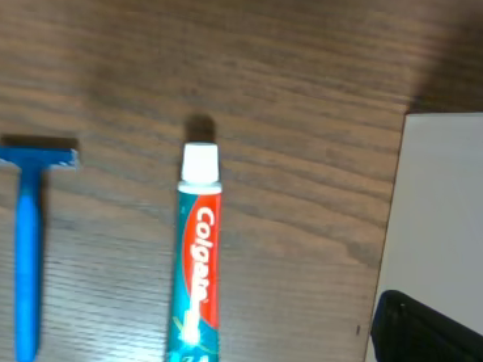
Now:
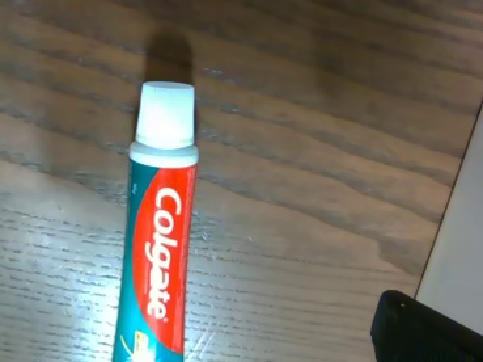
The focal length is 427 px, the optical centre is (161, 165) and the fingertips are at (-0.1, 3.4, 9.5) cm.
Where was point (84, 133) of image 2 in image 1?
[145, 178]
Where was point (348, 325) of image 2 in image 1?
[333, 309]
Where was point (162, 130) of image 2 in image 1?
[199, 172]
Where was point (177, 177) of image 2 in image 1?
[210, 200]
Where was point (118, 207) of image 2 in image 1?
[168, 228]
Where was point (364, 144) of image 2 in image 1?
[328, 177]
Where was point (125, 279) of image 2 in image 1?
[177, 273]
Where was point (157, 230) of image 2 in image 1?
[199, 236]
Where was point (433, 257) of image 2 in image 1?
[385, 254]
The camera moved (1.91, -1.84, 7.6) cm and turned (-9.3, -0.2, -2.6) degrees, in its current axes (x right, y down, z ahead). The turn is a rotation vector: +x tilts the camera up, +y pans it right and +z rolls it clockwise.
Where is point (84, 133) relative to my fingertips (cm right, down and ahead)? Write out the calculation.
Same point in image 1: (145, 178)
Lens distortion: small
Without the rotation = (145, 178) rotated by (9.3, 0.2, 2.6) degrees = (147, 108)
Parallax in x = 147 − 84 = 63 px
Pixels from centre = 147 − 161 = -14 px
Depth = (focal length × move right − pixels from centre × move ahead) / parallax = (427 × 1.91 − (-14) × 7.6) / 63 = (815.57 − (-106.4)) / 63 = 921.97 / 63 = 14.6 cm
Right of the camera = (x − centre x) × depth / focal length = (84 − 161) × 14.6 / 427 = -2.6 cm
Down from the camera = (y − centre y) × depth / focal length = (133 − 165) × 14.6 / 427 = -1.1 cm
Offset = (right, down, depth) − fingertips = (-2.6, -1.1, 14.6) − (-0.1, 3.4, 9.5) = (-2.5, -4.5, 5.1) cm
Between the fingers? no
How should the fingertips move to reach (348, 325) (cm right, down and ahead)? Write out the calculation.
Same point in image 1: (333, 309)
Lens distortion: small
Without the rotation = (333, 309) rotated by (9.3, 0.2, 2.6) degrees = (323, 243)
Parallax in y = 243 − 325 = -82 px
Pixels from centre = 243 − 165 = 78 px
Depth = (focal length × move down − pixels from centre × move ahead) / parallax = (427 × (-1.84) − 78 × 7.6) / (-82) = (-785.68 − 592.8) / (-82) = -1378.48 / (-82) = 16.8 cm
Right of the camera ≈ 7.5 cm
Down from the camera ≈ 6.4 cm
Offset = (right, down, depth) − fingertips = (7.5, 6.4, 16.8) − (-0.1, 3.4, 9.5) = (7.6, 3.0, 7.3) cm
Between the fingers? no
